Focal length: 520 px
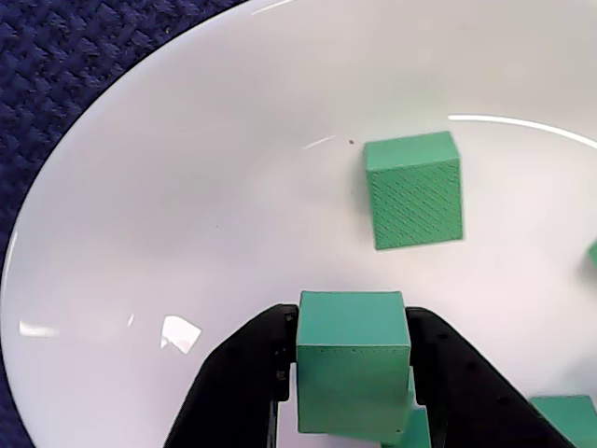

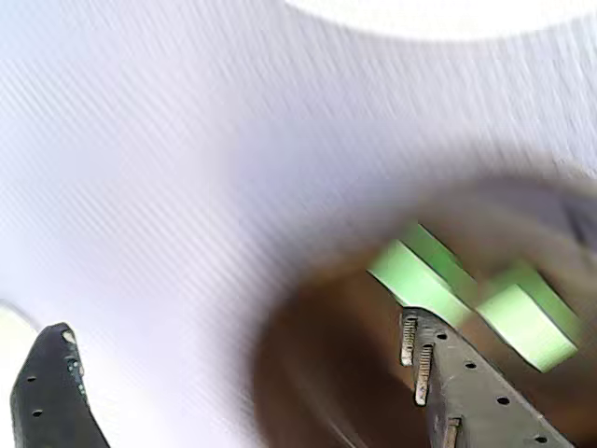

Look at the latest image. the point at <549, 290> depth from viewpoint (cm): 23.8
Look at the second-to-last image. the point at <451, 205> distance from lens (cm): 11.0
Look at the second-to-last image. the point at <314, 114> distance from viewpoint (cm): 11.6
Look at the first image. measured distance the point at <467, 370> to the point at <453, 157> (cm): 4.5
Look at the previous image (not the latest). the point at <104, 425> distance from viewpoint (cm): 14.4
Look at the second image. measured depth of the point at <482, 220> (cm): 23.8
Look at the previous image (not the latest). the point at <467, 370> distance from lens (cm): 8.6
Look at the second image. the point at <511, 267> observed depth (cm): 24.2
